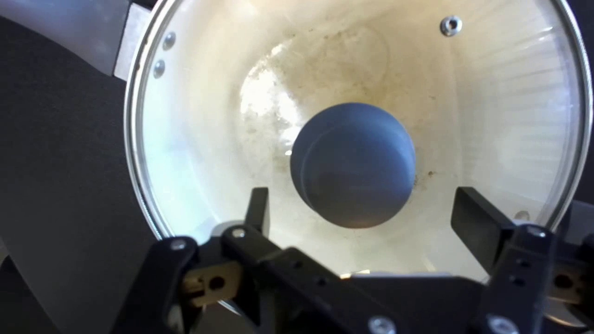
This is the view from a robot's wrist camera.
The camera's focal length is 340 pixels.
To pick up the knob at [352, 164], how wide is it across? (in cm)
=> ~6.3 centimeters.
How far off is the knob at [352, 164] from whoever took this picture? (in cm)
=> ~16.7 centimeters.
